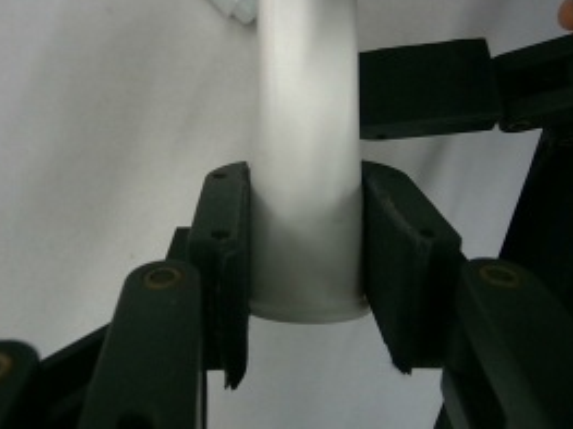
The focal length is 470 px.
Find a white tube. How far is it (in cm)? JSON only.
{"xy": [306, 212], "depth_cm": 8.0}
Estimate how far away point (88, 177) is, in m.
0.173
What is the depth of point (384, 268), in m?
0.074
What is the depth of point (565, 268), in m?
0.207
